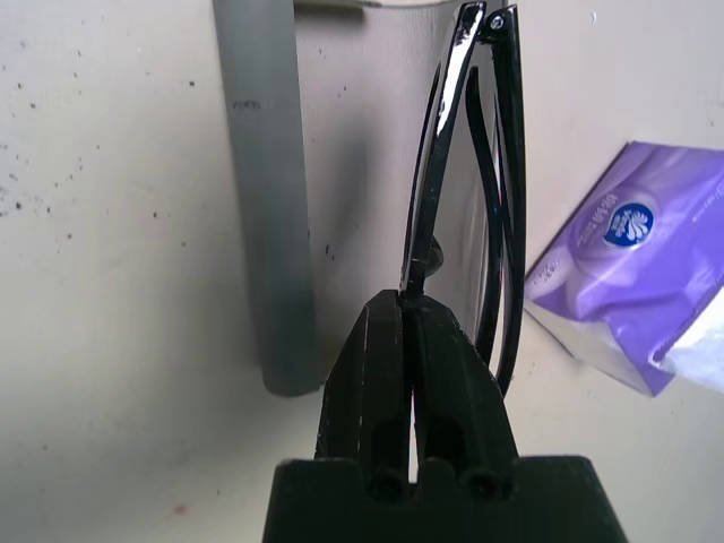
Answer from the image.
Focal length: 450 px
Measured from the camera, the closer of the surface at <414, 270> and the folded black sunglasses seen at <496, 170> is the surface at <414, 270>.
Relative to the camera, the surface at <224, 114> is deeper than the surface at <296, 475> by 97 millimetres.
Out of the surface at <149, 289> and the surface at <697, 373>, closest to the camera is the surface at <149, 289>.
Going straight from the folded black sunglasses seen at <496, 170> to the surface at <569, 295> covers 125 millimetres.
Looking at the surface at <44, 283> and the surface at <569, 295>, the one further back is the surface at <569, 295>.
